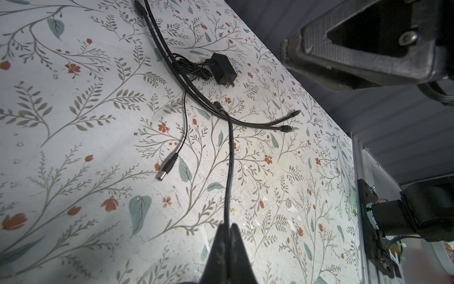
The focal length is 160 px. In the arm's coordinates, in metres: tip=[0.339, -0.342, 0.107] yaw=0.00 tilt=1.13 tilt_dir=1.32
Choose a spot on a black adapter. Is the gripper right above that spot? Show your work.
Black adapter: at (224, 68)
Where the gripper would land: (182, 245)
Offset right in the picture ≈ 0.029 m
Offset up in the picture ≈ 0.260 m
Picture right, in the arm's axes = (cos(yaw), sin(yaw)) = (cos(0.00), sin(0.00)) = (1.000, 0.000)
Picture up, in the arm's axes = (-sin(yaw), cos(yaw)) = (0.000, 1.000)
Move = offset right * picture right + offset up * picture up = 0.029 * (1.000, 0.000) + 0.260 * (0.000, 1.000) = (0.029, 0.260) m
Target = tip + move = (0.339, -0.342) + (0.029, 0.260) = (0.368, -0.082) m
Distance to move = sqrt(0.029^2 + 0.260^2) = 0.262 m
Lined up (within 0.02 m)? 0.262 >= 0.02, so no
